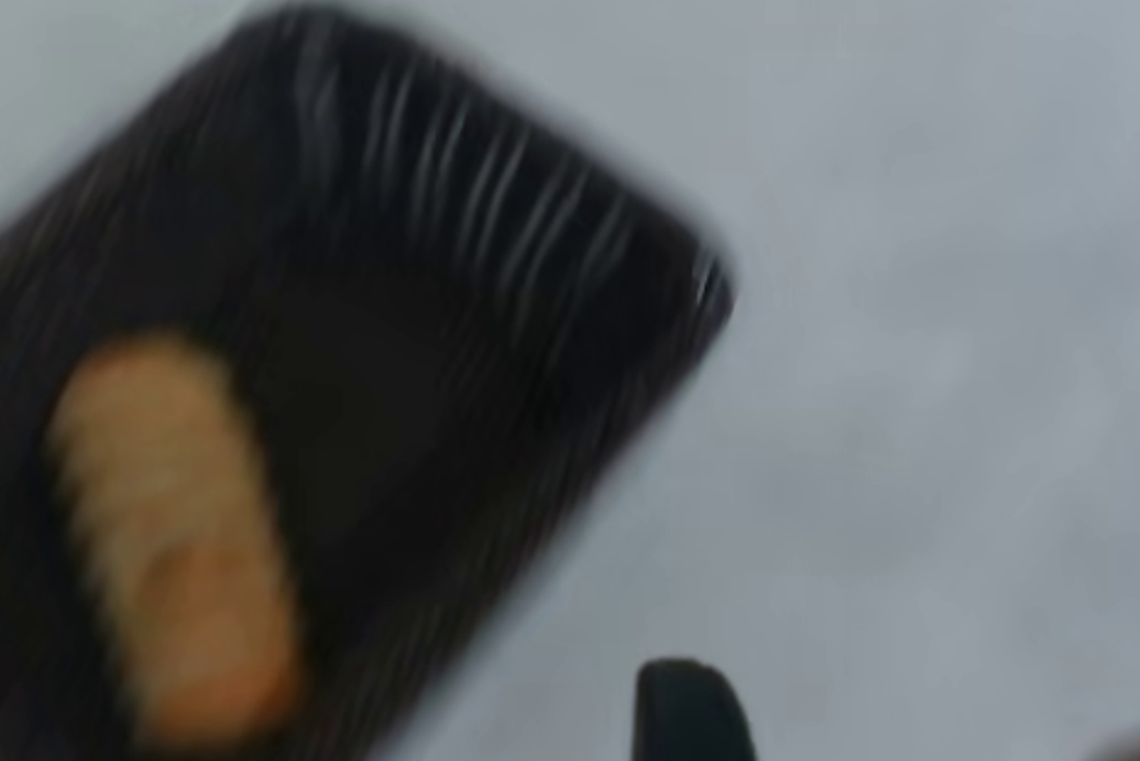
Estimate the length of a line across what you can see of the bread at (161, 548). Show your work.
Actual size ≈ 6.3 cm
Edge pixels: (86, 568), (273, 519)
Size in the image = √((273 − 86)² + (568 − 519)²) = 193 px
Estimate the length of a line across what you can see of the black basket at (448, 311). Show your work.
Actual size ≈ 19.9 cm
Edge pixels: (5, 233), (460, 647)
Size in the image = √((460 − 5)² + (647 − 233)²) = 615 px
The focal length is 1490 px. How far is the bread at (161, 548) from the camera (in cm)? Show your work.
Distance = focal length × actual size ÷ size in the image = 1490 × 6.3 ÷ 193 = 48.6 cm
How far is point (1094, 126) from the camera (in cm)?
65.4
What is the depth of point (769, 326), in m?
0.599
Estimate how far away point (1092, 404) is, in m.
0.596
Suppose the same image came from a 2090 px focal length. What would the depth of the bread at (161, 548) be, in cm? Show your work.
Distance = focal length × actual size ÷ size in the image = 2090 × 6.3 ÷ 193 = 68.2 cm
